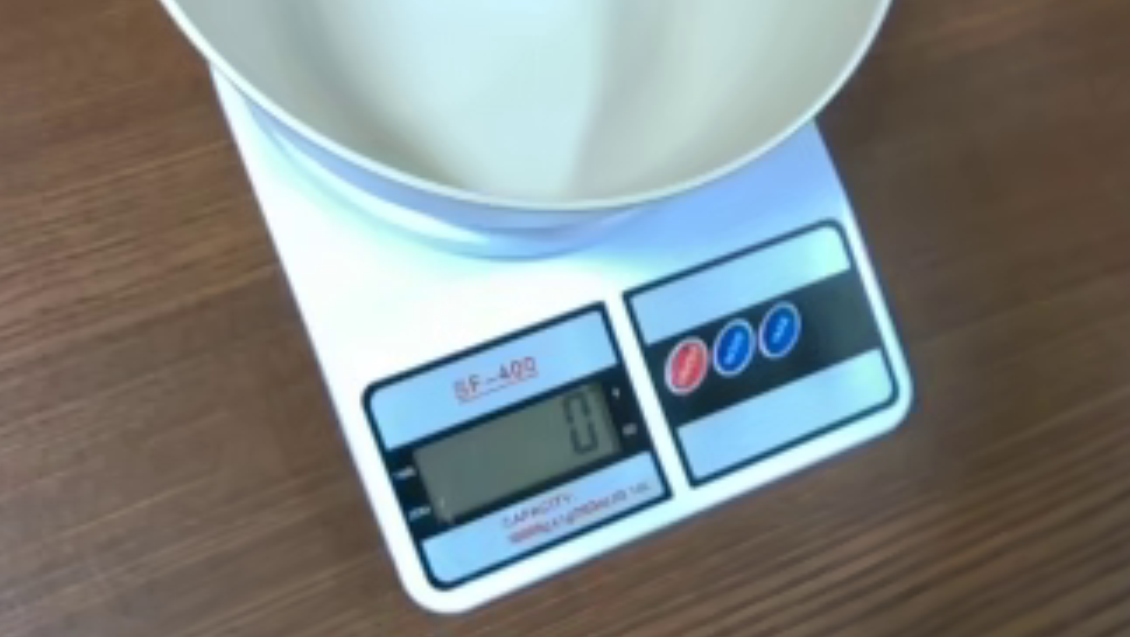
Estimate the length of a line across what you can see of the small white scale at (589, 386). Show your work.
Real size ≈ 14.9 cm
Opposite edges: (319, 357), (831, 168)
Apparent size = sqrt((831 - 319)^2 + (357 - 168)^2) = 546 px
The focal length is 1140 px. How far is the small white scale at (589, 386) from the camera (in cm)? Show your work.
Depth = focal length * real size / apparent size = 1140 * 14.9 / 546 = 31.1 cm
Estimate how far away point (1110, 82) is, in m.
0.371
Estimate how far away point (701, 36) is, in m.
0.295
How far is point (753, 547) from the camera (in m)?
0.320
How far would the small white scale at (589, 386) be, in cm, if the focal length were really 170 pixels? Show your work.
Depth = focal length * real size / apparent size = 170 * 14.9 / 546 = 4.6 cm
